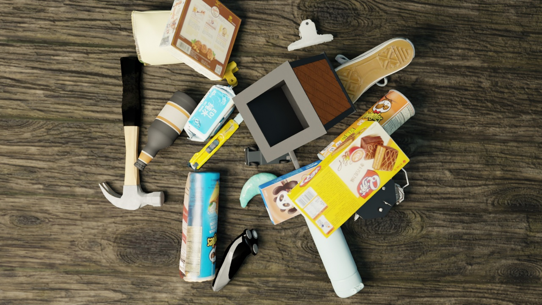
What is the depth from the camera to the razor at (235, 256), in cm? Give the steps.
Opposite edges: (258, 237), (212, 284)
True size across the view: about 14.5 cm
Size in pixels = sqrt((258 - 212)^2 + (284 - 237)^2) = 66 px
Focal length: about 390 px
Depth = focal length * true size / size in pixels = 390 * 14.5 / 66 = 85.7 cm
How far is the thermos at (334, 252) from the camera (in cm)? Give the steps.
Opposite edges: (307, 218), (340, 297)
True size across the view: about 18.8 cm
Size in pixels = sqrt((340 - 307)^2 + (297 - 218)^2) = 86 px
Depth = focal length * true size / size in pixels = 390 * 18.8 / 86 = 85.3 cm
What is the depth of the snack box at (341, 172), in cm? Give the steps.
Opposite edges: (306, 218), (391, 138)
True size across the view: about 23.6 cm
Size in pixels = sqrt((391 - 306)^2 + (218 - 138)^2) = 117 px
Depth = focal length * true size / size in pixels = 390 * 23.6 / 117 = 78.7 cm
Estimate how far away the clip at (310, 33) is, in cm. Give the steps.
Opposite edges: (287, 47), (333, 36)
True size across the view: about 10.6 cm
Size in pixels = sqrt((333 - 287)^2 + (47 - 36)^2) = 47 px
Depth = focal length * true size / size in pixels = 390 * 10.6 / 47 = 88.0 cm
